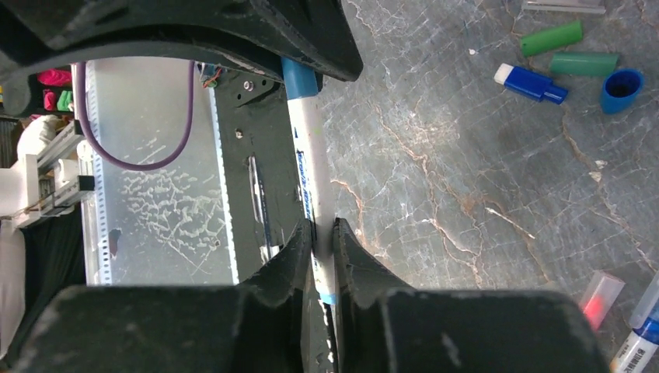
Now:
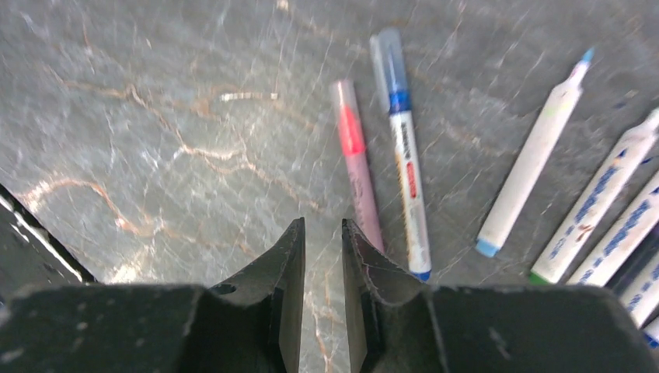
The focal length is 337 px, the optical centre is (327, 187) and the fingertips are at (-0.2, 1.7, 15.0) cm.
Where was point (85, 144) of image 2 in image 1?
[370, 170]
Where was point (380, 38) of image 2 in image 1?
out of view
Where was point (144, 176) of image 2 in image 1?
[393, 216]
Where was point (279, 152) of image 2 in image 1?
[504, 276]
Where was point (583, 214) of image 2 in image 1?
out of view
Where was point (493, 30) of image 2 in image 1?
out of view
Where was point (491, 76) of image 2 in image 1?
out of view
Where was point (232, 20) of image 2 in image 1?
[537, 161]
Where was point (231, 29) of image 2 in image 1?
[532, 167]
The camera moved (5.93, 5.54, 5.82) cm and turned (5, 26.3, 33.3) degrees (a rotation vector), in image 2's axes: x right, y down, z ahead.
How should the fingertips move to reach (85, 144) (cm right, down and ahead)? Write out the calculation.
Match in image 1: (370, 170)
Lens distortion: small
With the camera's turn undone = (370, 170) rotated by (-5, -26.3, -33.3) degrees = (211, 222)
Disparity in x = 211 - 85 = 126 px
Pixels from centre = 211 - 327 = -116 px
Depth = (focal length * move right - pixels from centre * move ahead) / disparity = (337 * 5.93 - (-116) * 5.82) / 126 = (1998.41 - (-675.12)) / 126 = 2673.53 / 126 = 21.2 cm
Right of the camera: about -15.4 cm
Down from the camera: about -2.8 cm
Offset = (right, down, depth) - fingertips = (-15.4, -2.8, 21.2) - (-0.2, 1.7, 15.0) = (-15.2, -4.5, 6.2) cm
Between the fingers? no
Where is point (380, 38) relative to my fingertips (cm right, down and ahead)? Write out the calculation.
Match in image 1: out of view, so can't triangulate
Estimated depth: about 17.2 cm
Right of the camera = (x - centre x) * depth / focal length = (380 - 327) * 17.2 / 337 = 2.7 cm
Down from the camera = (y - centre y) * depth / focal length = (38 - 187) * 17.2 / 337 = -7.6 cm
Offset = (right, down, depth) - fingertips = (2.7, -7.6, 17.2) - (-0.2, 1.7, 15.0) = (2.9, -9.3, 2.2) cm
Between the fingers? no
